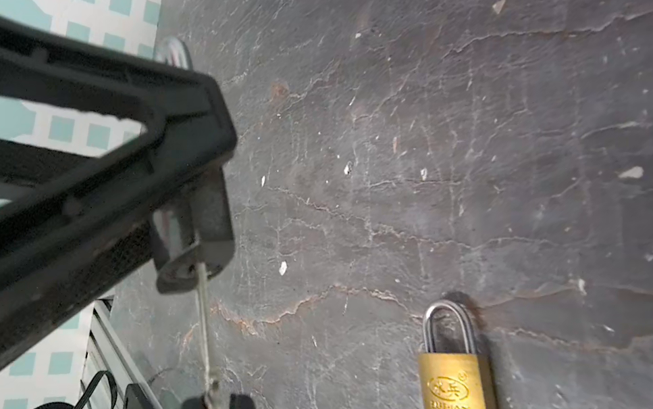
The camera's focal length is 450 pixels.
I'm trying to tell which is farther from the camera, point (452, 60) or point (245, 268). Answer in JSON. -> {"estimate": "point (245, 268)"}
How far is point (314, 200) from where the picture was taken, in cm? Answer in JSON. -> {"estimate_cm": 26.6}
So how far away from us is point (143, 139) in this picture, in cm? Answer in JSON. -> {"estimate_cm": 6.8}
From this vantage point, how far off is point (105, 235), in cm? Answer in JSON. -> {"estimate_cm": 6.2}
